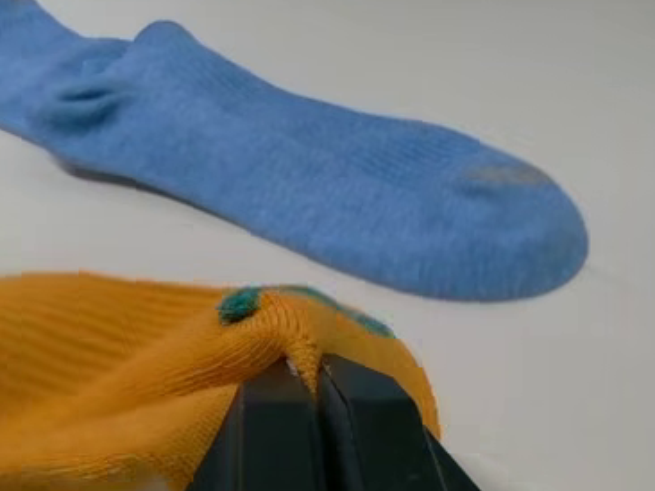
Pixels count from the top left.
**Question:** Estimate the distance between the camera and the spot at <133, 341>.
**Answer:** 4.9 inches

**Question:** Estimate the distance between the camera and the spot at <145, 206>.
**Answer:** 9.8 inches

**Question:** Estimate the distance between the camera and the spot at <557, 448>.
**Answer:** 6.8 inches

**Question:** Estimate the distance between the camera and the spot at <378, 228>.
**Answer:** 9.0 inches

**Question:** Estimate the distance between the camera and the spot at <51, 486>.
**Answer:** 3.9 inches

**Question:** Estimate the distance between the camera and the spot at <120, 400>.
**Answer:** 4.3 inches

